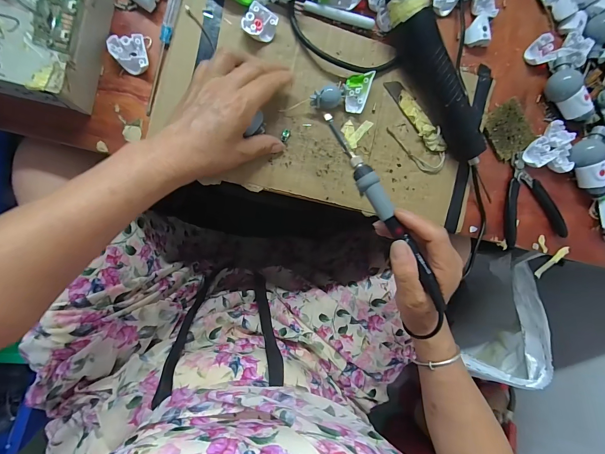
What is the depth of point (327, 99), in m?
0.313
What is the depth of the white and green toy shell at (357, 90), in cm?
32.9
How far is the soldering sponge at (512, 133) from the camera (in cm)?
36.8
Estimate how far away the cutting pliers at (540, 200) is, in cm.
37.5
